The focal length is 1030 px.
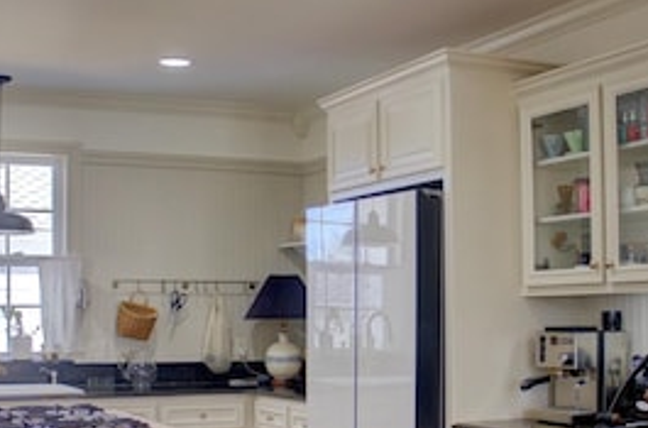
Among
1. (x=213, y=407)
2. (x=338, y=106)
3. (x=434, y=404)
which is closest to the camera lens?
(x=434, y=404)

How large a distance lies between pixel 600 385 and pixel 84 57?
2914mm

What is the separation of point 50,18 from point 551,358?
8.25ft

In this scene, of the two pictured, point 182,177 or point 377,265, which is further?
point 182,177

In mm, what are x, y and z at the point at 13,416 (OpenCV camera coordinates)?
(-1036, 675, 3328)

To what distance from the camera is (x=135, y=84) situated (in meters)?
5.74

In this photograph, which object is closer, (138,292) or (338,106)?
(338,106)

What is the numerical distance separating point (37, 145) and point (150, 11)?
6.14 feet

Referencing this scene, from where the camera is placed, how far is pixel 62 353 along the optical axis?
5.85 meters

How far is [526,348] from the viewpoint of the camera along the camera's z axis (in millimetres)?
4156

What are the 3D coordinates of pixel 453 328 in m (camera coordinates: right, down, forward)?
(0.50, 0.45, 3.97)

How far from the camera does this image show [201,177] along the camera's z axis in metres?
6.34

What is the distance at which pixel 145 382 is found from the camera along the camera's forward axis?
19.1 ft

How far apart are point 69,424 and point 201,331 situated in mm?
3134

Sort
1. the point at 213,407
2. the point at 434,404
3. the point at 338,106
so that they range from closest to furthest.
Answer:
the point at 434,404 < the point at 338,106 < the point at 213,407

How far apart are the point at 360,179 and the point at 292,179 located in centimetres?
206

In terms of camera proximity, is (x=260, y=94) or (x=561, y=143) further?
(x=260, y=94)

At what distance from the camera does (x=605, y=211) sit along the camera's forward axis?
3.75 meters

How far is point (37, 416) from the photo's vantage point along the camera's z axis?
334 centimetres

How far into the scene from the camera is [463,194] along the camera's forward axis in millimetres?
4049

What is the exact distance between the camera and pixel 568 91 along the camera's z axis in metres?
3.95

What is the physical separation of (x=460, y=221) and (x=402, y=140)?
1.60 feet

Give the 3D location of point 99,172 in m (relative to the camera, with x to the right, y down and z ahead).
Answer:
(-1.34, -0.24, 6.09)
